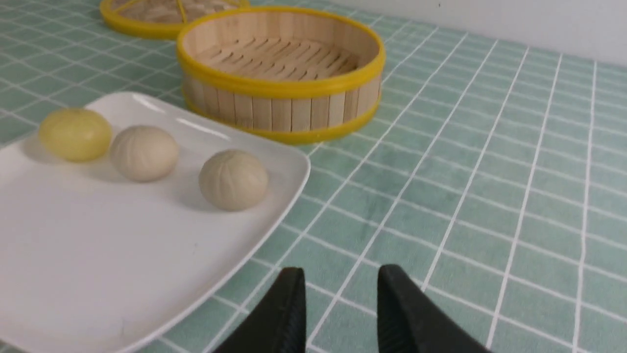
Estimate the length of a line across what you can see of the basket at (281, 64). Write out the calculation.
Actual span ≈ 20.0 cm
Edge pixels: (181, 66), (380, 83)
Span in the image = √((380 - 181)² + (83 - 66)²) = 200 px
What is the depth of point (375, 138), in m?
0.457
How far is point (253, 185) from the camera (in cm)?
33.5
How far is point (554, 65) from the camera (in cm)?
63.7
